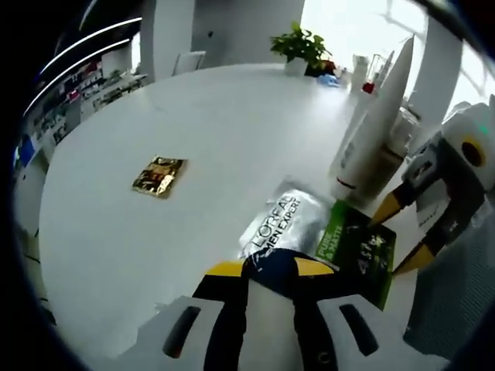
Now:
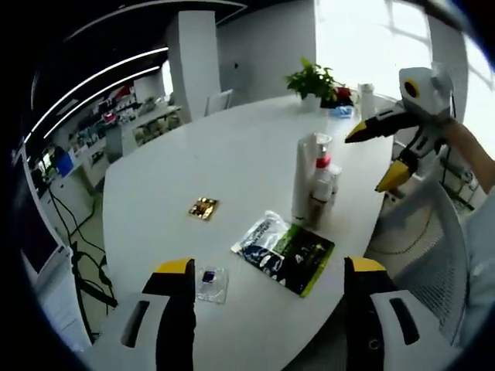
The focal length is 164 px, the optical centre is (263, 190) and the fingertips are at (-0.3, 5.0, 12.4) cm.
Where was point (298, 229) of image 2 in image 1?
[345, 210]
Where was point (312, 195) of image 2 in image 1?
[387, 147]
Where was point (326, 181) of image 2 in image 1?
[407, 130]
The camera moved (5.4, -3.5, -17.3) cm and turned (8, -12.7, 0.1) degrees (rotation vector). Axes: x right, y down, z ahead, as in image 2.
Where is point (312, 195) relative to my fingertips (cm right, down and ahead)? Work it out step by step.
In image 1: (387, 147)
Lens distortion: too large to triangulate
Depth ≈ 26.0 cm
Right of the camera = (x - centre x) * depth / focal length = (312 - 263) * 26.0 / 164 = 7.8 cm
Down from the camera = (y - centre y) * depth / focal length = (195 - 190) * 26.0 / 164 = 0.8 cm
From the fingertips = (right, down, depth) - fingertips = (7.8, 0.8, 26.0) - (-0.3, 5.0, 12.4) = (8.1, -4.2, 13.6) cm
If I closed now, would that point be between the fingertips? no
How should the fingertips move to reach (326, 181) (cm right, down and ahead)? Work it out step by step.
In image 1: (407, 130)
Lens distortion: too large to triangulate
Depth ≈ 23.6 cm
Right of the camera ≈ 9.4 cm
Down from the camera ≈ -1.4 cm
From the fingertips = (right, down, depth) - fingertips = (9.4, -1.4, 23.6) - (-0.3, 5.0, 12.4) = (9.7, -6.4, 11.2) cm
If I closed now, would that point be between the fingertips? no
